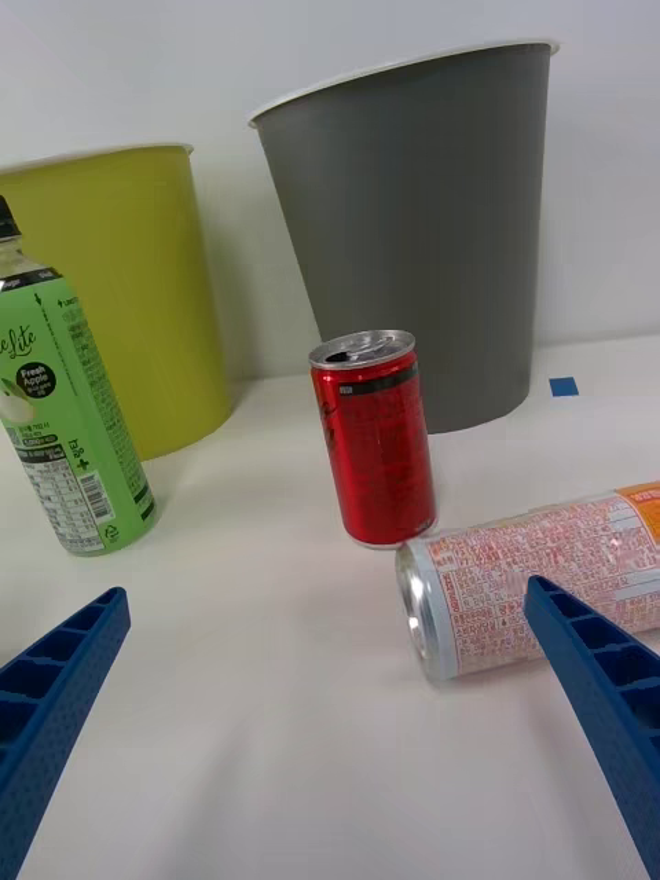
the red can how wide 5.0 cm
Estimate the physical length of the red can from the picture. 11.2 cm
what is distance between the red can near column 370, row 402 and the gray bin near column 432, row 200 15.3 cm
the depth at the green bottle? 28.6 cm
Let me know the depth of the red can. 25.0 cm
